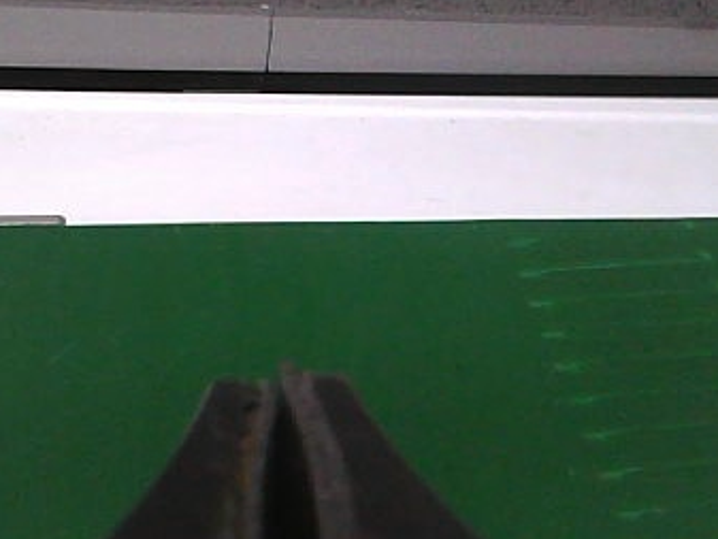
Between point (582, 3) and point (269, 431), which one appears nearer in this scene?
point (269, 431)

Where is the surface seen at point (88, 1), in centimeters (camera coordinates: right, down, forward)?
(-13.8, -13.7, 52.3)

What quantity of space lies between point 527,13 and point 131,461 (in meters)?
0.351

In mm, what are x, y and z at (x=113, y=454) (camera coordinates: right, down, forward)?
(-76, 58, 326)

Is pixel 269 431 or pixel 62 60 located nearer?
pixel 269 431

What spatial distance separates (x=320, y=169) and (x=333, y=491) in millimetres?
463

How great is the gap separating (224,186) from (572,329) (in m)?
0.206

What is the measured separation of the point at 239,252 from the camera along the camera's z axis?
396mm

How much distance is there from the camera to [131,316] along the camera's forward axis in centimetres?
36.7

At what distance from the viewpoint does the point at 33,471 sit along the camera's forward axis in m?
0.317

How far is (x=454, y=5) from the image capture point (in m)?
0.557

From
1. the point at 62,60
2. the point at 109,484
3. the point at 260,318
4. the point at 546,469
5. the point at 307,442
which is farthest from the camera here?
the point at 62,60

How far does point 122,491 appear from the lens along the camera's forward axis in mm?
318

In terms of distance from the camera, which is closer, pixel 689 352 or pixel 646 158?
pixel 689 352

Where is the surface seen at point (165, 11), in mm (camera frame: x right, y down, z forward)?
(-101, -135, 538)

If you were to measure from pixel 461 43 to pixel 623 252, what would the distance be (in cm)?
20.4

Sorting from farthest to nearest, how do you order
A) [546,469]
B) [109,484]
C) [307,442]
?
1. [546,469]
2. [109,484]
3. [307,442]

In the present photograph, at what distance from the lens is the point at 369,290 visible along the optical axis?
39.2 cm

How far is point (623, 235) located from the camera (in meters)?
0.434

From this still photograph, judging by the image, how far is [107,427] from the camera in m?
0.333

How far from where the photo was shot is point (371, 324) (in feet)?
1.247

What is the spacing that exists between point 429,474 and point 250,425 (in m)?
0.247

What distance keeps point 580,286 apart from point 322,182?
0.171m
